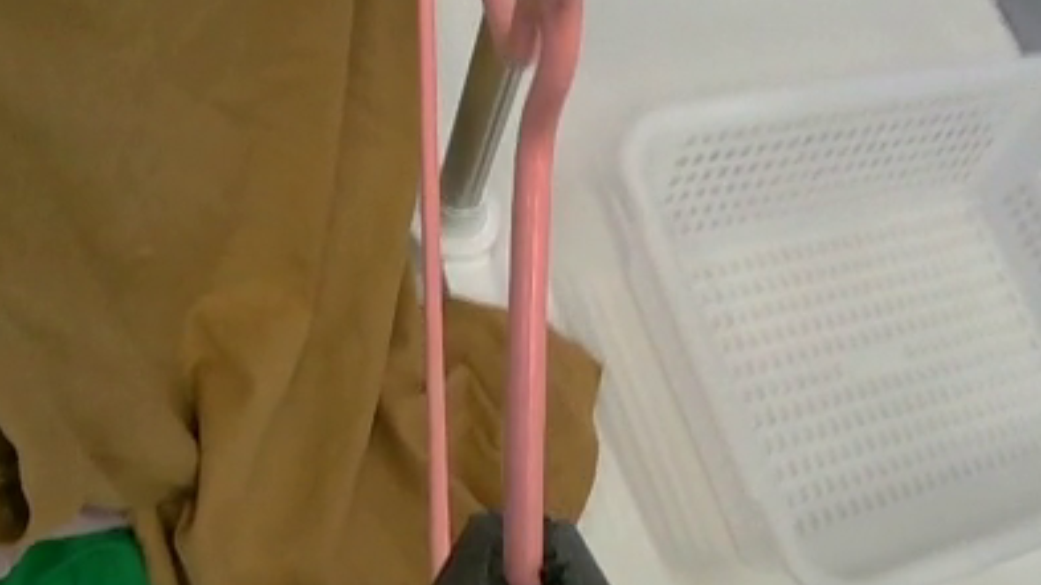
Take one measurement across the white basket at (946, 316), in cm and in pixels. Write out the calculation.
True size ≈ 26.5 cm
Edge pixels: (857, 85), (1040, 545)
Apparent size = sqrt((1040 - 857)^2 + (545 - 85)^2) = 495 px
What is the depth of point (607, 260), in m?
0.607
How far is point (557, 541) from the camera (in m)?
0.131
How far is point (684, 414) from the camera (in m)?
0.582
